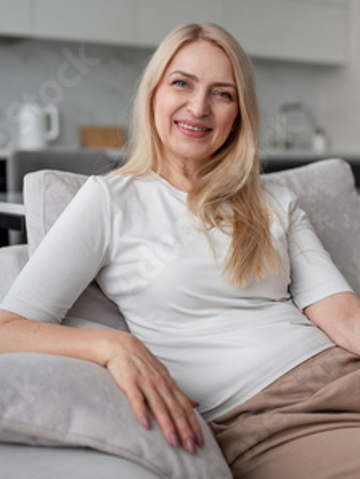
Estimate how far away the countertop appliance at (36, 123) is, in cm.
387.9
